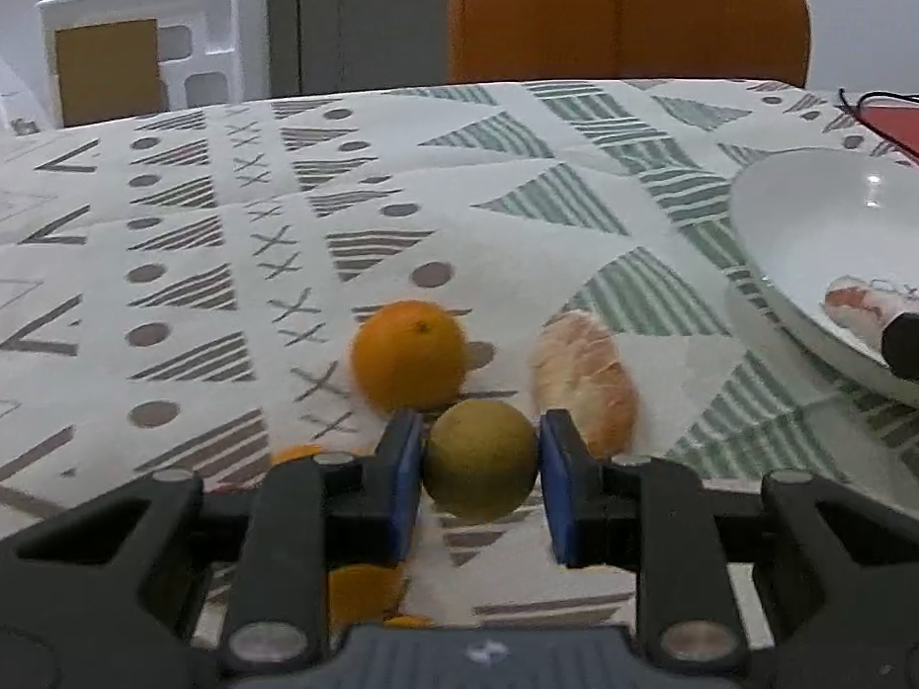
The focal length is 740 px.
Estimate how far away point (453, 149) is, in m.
0.422
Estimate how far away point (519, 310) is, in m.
0.308
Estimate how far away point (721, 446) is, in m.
0.252
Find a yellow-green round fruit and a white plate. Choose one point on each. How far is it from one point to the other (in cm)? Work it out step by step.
Yellow-green round fruit: pixel (479, 465), depth: about 13.3 cm
White plate: pixel (825, 215), depth: about 37.2 cm
Difference in the image plane: about 19.6 cm
Depth difference = 37.2 - 13.3 = 23.9 cm
Straight-line distance = sqrt(difference in the image plane^2 + depth difference^2) = sqrt(19.6^2 + 23.9^2) = 30.9 cm
